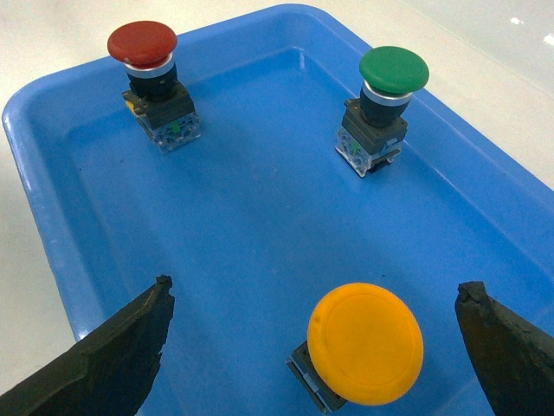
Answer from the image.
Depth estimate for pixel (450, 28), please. 35.9 centimeters.
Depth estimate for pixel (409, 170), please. 24.3 centimeters.
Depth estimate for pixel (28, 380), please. 6.4 centimeters.
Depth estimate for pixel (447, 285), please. 19.9 centimeters.
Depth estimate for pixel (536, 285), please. 20.1 centimeters.
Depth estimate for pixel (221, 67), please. 28.9 centimeters.
